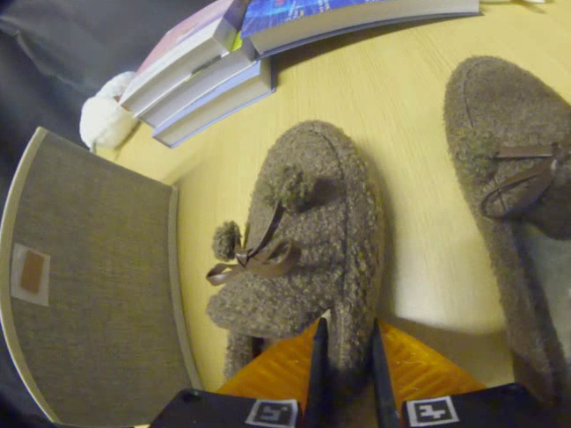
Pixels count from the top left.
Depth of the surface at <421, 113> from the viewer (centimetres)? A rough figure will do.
From the viewpoint of this photo, the surface at <421, 113> is 19 centimetres away.

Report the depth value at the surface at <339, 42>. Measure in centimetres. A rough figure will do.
In camera coordinates, the surface at <339, 42> has a depth of 27 centimetres.

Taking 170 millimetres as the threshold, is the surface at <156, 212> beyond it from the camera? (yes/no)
Yes

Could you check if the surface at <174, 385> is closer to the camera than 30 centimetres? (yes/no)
Yes

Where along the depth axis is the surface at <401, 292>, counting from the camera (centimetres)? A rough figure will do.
From the lens, the surface at <401, 292> is about 15 centimetres away.

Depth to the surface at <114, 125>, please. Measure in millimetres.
Measured from the camera, the surface at <114, 125> is 427 millimetres away.

